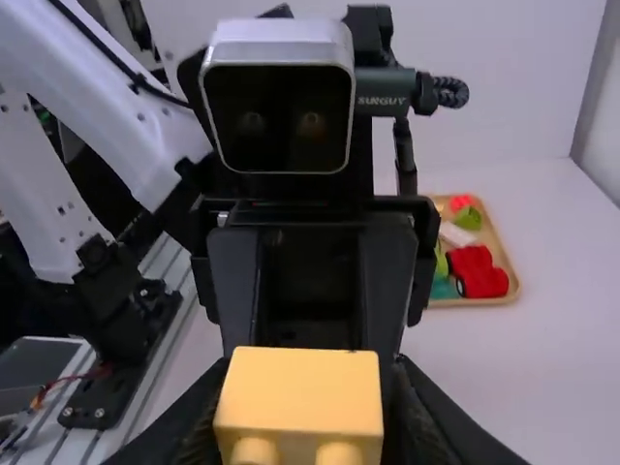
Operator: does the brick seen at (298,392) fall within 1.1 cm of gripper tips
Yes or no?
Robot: no
